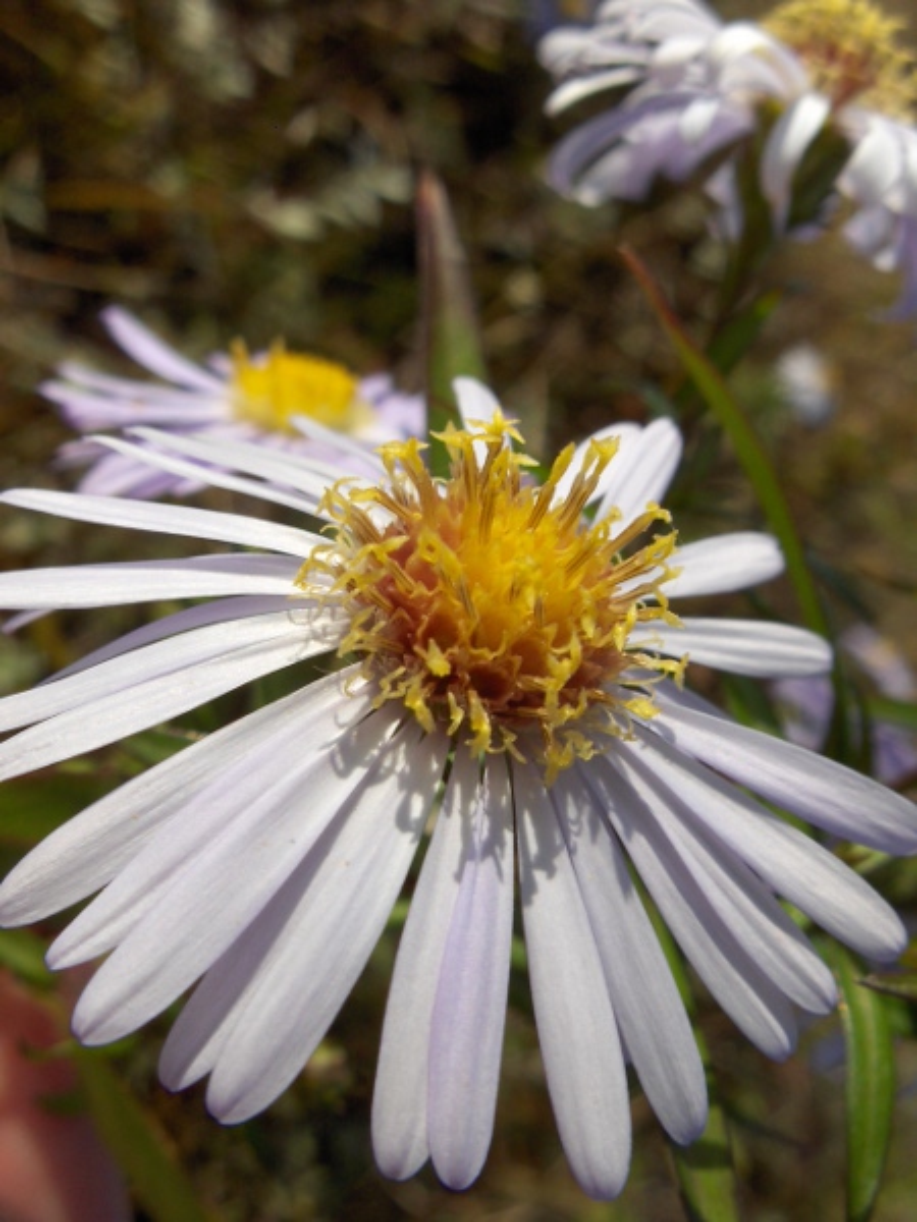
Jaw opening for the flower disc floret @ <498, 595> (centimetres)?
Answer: 1.4 cm
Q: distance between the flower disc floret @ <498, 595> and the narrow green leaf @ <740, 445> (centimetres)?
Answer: 1.9 cm
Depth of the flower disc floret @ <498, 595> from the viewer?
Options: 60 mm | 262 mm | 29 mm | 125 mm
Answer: 60 mm
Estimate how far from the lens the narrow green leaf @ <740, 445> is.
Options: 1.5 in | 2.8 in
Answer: 2.8 in
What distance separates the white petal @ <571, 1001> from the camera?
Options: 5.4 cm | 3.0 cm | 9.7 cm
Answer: 5.4 cm
